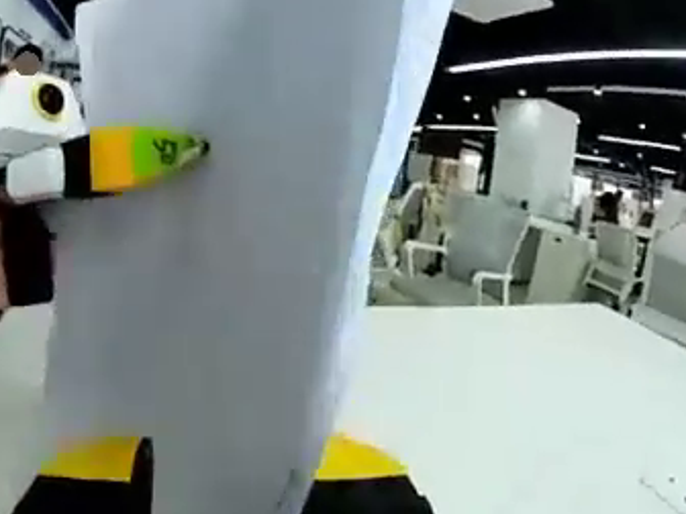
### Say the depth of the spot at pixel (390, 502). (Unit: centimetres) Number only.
8.0

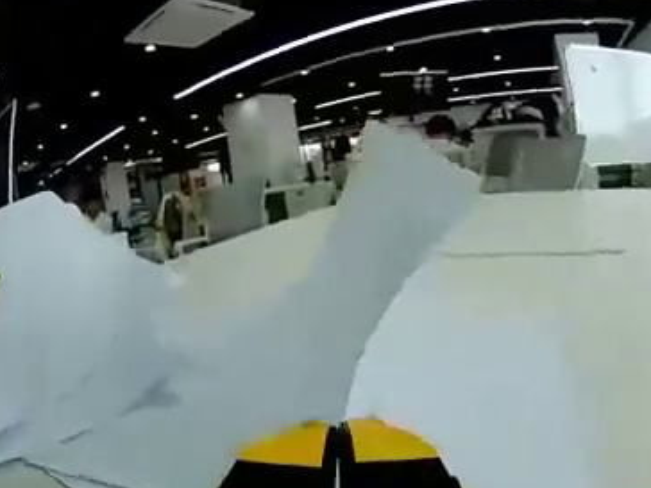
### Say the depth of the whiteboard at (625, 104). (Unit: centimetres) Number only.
135.6

